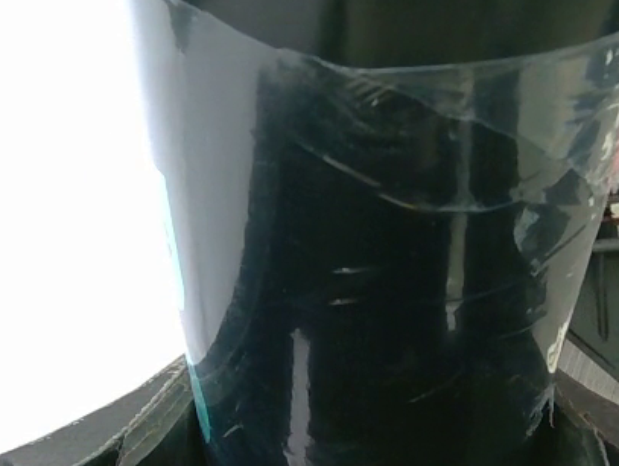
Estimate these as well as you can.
[INFO] the point at x=312, y=361 observed depth: 3 in.
[INFO] range the point at x=595, y=98 to the point at x=417, y=300: 1 in.
[INFO] closer: the point at x=3, y=218 or the point at x=417, y=300: The point at x=417, y=300.
[INFO] the point at x=589, y=436 distance to camera: 3 in.
[INFO] the point at x=595, y=98-the point at x=190, y=462 closer to camera: The point at x=595, y=98.
[INFO] depth of the point at x=350, y=337: 3 in.
[INFO] the point at x=350, y=337 to the point at x=3, y=218 straight line: 26 in.
